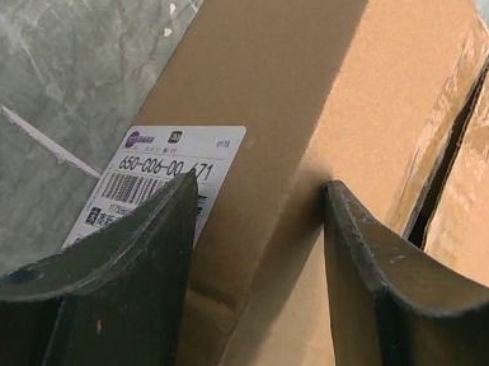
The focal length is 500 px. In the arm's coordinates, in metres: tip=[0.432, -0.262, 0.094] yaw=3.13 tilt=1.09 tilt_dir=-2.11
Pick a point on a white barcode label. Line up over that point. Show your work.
White barcode label: at (154, 153)
Going straight down, the gripper lands at: (258, 189)
Error right in the picture ≈ -0.003 m
Error up in the picture ≈ 0.008 m
Picture right, in the arm's axes = (cos(yaw), sin(yaw)) = (cos(3.13), sin(3.13)) = (-1.000, 0.012)
Picture up, in the arm's axes = (-sin(yaw), cos(yaw)) = (-0.012, -1.000)
Move = error right · picture right + error up · picture up = -0.003 · (-1.000, 0.012) + 0.008 · (-0.012, -1.000) = (0.003, -0.008) m
Target = tip + move = (0.432, -0.262) + (0.003, -0.008) = (0.435, -0.270) m
Length of the move = √(0.003² + (-0.008)²) = 0.009 m
Lined up to begin with (within 0.02 m)? 0.009 < 0.02, so yes
